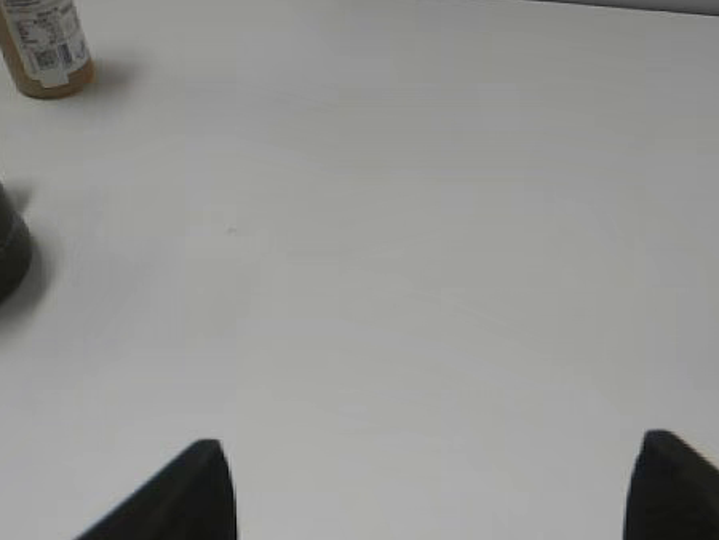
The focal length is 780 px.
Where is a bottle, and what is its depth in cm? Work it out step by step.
Position in the image: (34, 19)
Edge pixels: (1, 45), (79, 19)
Span in the image = √((79 − 1)² + (45 − 19)²) = 82 px
True span ≈ 5.0 cm
Distance from the camera = focal length × true span / span in the image = 780 × 5.0 / 82 = 47.6 cm
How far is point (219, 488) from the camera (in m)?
0.110
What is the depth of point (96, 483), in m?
0.347
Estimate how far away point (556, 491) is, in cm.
35.8
